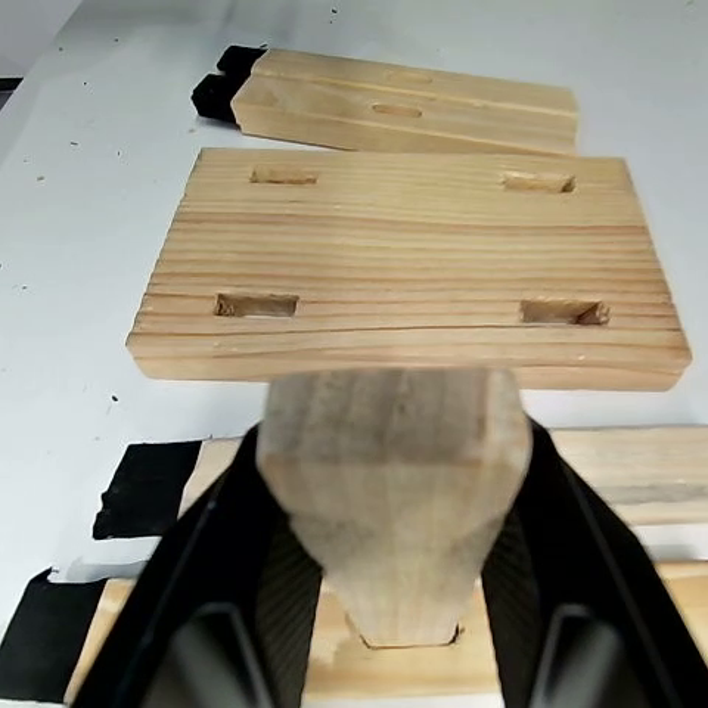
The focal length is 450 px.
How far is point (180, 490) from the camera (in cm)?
16.4
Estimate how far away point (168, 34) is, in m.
0.338
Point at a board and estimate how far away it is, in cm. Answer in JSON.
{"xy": [304, 261], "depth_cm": 20.6}
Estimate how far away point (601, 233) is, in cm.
21.4
